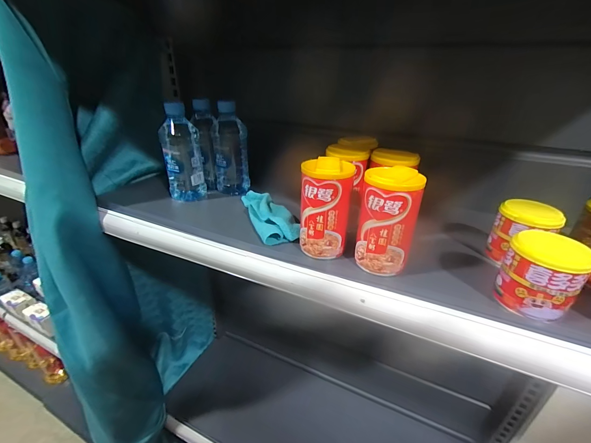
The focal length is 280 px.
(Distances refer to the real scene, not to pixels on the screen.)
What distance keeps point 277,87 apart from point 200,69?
0.229m

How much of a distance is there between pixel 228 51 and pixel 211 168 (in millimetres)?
342

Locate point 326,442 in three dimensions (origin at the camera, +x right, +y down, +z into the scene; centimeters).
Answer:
(9.7, 68.6, 88.0)

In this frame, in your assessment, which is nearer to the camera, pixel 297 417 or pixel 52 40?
pixel 52 40

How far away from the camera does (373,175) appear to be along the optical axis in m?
0.312

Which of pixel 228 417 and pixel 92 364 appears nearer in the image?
pixel 92 364

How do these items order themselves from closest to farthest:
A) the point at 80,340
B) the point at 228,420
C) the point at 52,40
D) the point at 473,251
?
the point at 473,251 → the point at 52,40 → the point at 80,340 → the point at 228,420

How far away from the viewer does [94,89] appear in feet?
1.706

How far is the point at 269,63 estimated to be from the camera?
784mm

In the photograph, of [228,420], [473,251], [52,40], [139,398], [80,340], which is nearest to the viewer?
[473,251]

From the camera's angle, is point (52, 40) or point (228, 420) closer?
point (52, 40)

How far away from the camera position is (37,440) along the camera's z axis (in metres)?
1.273

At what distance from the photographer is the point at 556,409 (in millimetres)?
769

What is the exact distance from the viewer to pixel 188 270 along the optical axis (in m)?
0.829

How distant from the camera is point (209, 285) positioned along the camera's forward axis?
2.963 feet

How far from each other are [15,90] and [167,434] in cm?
89.9

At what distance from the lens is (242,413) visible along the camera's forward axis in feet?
2.882

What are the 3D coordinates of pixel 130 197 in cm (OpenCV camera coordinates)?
(-34.7, -5.0, 59.9)

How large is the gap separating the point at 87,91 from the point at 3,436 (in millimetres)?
1719

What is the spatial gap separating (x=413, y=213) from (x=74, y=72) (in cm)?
58.6

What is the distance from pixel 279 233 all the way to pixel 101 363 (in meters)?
0.552

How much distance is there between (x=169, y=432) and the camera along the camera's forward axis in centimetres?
81.6

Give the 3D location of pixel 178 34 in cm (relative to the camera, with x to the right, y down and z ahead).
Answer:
(-25.4, -40.8, 61.9)
